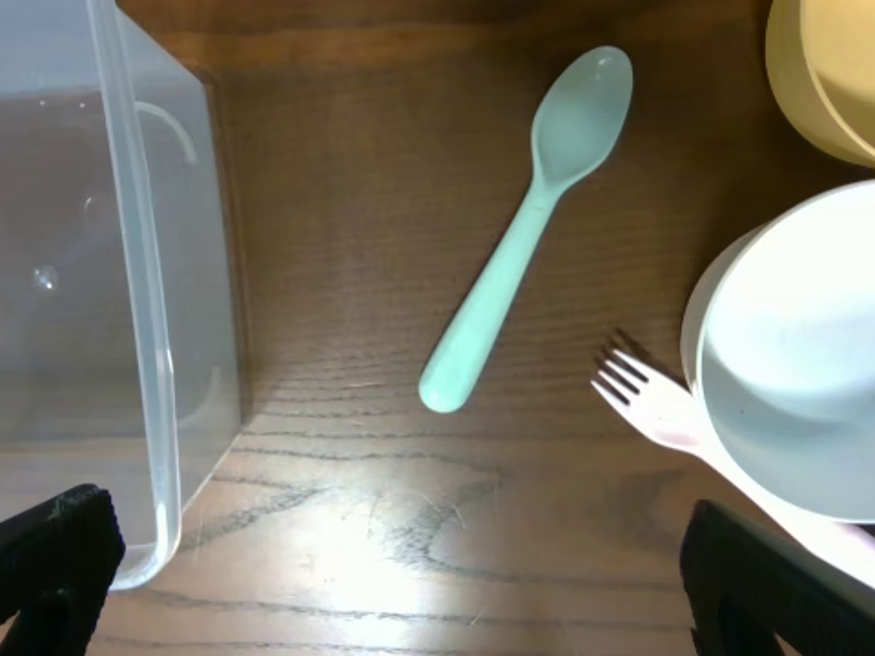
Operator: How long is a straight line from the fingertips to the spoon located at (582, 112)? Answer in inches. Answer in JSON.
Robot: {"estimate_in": 7.7}
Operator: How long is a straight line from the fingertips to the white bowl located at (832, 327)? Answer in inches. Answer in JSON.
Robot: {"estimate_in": 9.3}
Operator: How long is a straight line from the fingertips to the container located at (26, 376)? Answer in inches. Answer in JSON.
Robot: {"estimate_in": 9.9}
